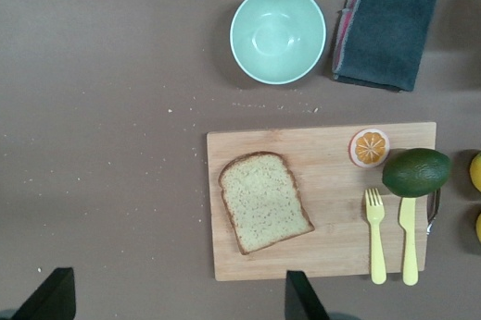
Viewed in portrait after an anticlockwise quarter-turn, does the cutting board seen at (331,183) lie toward the top or bottom? Top.
In photo terms, if a rope tied to the cutting board seen at (331,183) is pulled rightwards, does the cutting board seen at (331,183) move toward the centre or away from the centre? Away from the centre.
